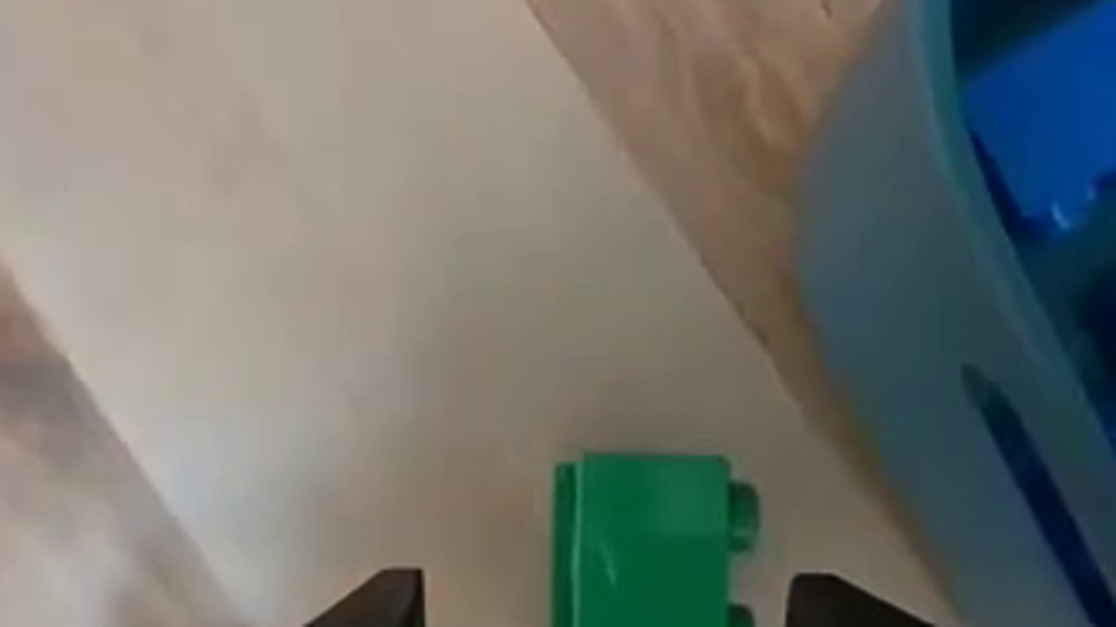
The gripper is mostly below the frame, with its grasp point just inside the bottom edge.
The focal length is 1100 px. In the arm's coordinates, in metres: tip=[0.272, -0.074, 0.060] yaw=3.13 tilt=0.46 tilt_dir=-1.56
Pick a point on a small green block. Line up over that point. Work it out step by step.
Small green block: at (645, 588)
Going straight down, the gripper lands at: (597, 609)
Offset right in the image ≈ 0.006 m
Offset up in the image ≈ 0.003 m
Image right, in the arm's axes = (cos(yaw), sin(yaw)) = (cos(3.13), sin(3.13)) = (-1.000, 0.012)
Image up, in the arm's axes = (-sin(yaw), cos(yaw)) = (-0.012, -1.000)
Move = offset right × image right + offset up × image up = 0.006 × (-1.000, 0.012) + 0.003 × (-0.012, -1.000) = (-0.006, -0.003) m
Target = tip + move = (0.272, -0.074) + (-0.006, -0.003) = (0.266, -0.077) m
Length of the move = √((-0.006)² + (-0.003)²) = 0.007 m
Lined up to begin with (within 0.02 m)? 0.007 < 0.02, so yes
